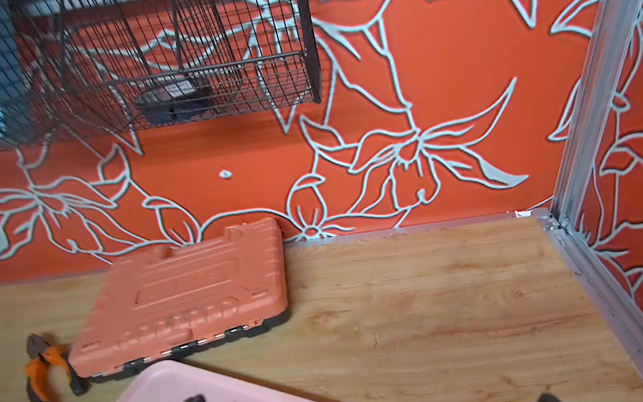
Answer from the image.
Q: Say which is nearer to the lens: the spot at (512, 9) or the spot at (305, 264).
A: The spot at (512, 9).
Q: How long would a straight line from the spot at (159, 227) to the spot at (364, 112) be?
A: Roughly 43.4 cm.
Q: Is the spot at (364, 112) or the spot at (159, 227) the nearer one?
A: The spot at (364, 112).
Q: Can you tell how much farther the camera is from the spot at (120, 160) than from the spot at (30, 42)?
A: Roughly 14.6 cm.
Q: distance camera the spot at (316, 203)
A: Roughly 62.3 cm.
